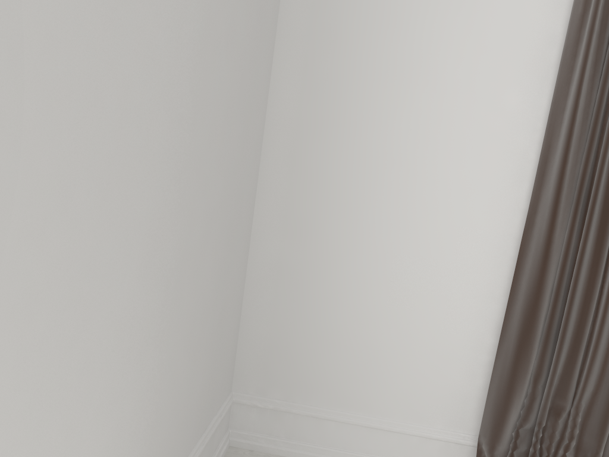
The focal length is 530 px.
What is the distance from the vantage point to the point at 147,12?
90 centimetres

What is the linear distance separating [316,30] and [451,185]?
0.75 metres

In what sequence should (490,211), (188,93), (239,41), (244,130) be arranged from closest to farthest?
(188,93)
(239,41)
(244,130)
(490,211)

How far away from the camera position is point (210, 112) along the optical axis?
4.31 ft

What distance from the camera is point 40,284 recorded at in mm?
706

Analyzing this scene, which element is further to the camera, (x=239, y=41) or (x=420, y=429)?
(x=420, y=429)

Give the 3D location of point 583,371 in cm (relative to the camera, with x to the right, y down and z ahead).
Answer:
(96, 49, 181)

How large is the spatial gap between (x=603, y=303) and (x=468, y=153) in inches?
26.4

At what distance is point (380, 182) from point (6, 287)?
1471 mm

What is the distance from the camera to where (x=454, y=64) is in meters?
1.88

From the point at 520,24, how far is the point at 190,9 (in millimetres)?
1268

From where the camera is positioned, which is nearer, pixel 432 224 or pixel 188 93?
pixel 188 93

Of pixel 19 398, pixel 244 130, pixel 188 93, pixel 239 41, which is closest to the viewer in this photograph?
pixel 19 398

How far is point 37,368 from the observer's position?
73 cm

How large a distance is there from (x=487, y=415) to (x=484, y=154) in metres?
0.93

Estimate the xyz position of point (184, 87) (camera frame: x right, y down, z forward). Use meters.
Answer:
(-0.25, -0.30, 1.12)

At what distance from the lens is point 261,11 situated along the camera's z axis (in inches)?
66.0

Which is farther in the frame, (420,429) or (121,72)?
(420,429)

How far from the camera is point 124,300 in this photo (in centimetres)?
97

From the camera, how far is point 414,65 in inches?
74.5

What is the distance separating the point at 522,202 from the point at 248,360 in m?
1.18

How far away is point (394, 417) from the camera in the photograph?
200 centimetres

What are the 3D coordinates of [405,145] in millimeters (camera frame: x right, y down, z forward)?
(369, -302, 1919)
